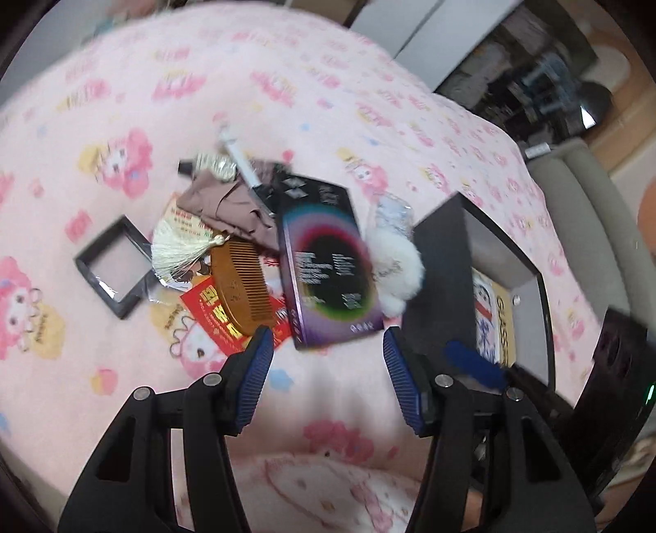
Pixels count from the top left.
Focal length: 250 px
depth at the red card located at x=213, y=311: 197 millimetres
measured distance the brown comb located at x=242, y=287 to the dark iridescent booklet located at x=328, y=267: 84 millimetres
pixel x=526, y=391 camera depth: 126 millimetres
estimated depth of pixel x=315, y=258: 242 millimetres
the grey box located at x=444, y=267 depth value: 272 millimetres
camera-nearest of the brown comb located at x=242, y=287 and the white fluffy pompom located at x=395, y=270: the brown comb
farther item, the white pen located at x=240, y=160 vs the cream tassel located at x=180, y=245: the white pen
